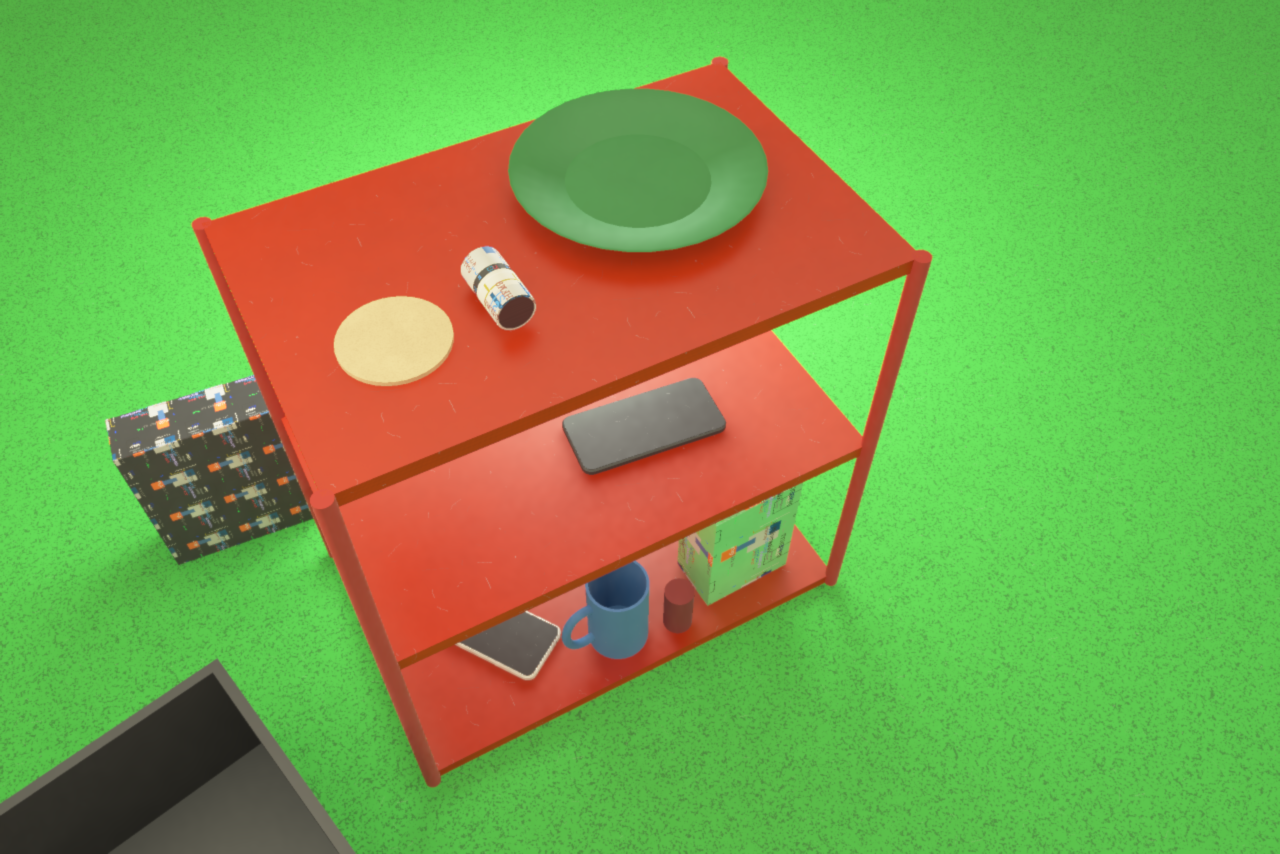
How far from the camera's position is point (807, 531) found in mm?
1291

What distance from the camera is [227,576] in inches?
49.07

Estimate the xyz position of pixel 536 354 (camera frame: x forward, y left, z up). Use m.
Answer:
(0.785, 0.076, 0.053)

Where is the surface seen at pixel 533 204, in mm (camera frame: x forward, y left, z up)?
(864, 86, 180)

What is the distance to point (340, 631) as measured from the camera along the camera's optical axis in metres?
1.203

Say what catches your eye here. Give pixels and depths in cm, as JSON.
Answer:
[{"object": "battery", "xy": [498, 288], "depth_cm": 78.2}, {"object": "phone", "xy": [642, 425], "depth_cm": 104.7}]

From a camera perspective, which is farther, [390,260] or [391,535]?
[391,535]

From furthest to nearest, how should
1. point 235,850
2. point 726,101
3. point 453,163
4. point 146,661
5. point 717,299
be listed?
point 146,661, point 235,850, point 726,101, point 453,163, point 717,299

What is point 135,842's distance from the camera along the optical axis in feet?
3.459

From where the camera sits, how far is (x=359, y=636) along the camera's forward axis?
1.199 metres

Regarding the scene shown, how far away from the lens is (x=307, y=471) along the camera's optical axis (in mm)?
1020

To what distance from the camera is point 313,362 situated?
778 millimetres

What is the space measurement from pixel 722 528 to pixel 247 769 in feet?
1.801

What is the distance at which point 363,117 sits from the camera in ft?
5.917

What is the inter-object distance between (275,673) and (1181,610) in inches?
40.35

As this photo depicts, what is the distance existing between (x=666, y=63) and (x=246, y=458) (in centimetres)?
111.4

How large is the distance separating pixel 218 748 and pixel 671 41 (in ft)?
4.718

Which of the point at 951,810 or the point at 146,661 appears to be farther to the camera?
the point at 146,661
